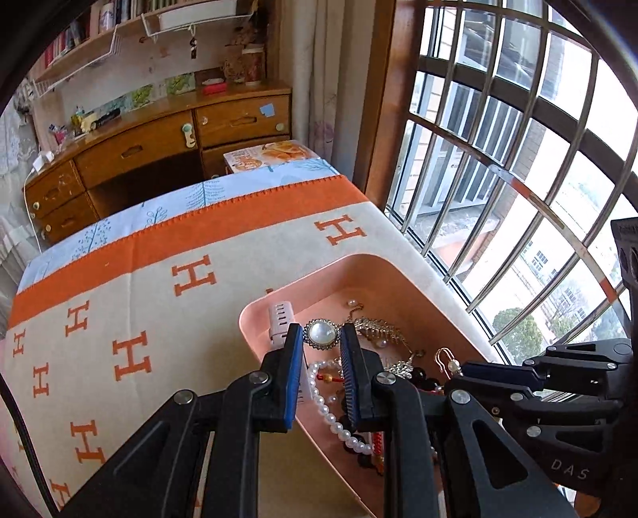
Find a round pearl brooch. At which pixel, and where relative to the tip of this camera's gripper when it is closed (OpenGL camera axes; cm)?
(321, 334), offset (0.3, 0.2, 0.6)

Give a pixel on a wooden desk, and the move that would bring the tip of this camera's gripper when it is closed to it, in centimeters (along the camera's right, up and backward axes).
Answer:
[159, 140], offset (-52.9, 47.0, -47.8)

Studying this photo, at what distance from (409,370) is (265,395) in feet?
0.414

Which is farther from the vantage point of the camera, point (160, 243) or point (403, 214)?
point (403, 214)

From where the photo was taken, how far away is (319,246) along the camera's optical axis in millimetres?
265

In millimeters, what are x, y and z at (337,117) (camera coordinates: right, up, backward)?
(73, 545, -752)

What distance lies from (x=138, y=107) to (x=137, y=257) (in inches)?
44.71

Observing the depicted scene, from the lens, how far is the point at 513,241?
0.432m

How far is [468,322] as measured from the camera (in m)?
0.210

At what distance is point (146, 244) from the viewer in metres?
0.257

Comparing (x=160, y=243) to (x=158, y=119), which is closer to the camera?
(x=160, y=243)

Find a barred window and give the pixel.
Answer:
[518, 159]

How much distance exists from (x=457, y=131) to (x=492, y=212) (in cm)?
22.1

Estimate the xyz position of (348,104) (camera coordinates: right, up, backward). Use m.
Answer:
(0.102, 0.543, -0.667)

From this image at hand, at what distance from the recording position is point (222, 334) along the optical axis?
0.638 ft

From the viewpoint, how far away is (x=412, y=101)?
0.546 meters

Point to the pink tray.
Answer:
(359,267)

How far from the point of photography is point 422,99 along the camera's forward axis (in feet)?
1.815

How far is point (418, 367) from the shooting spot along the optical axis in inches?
6.66

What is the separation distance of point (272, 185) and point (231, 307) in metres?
0.211
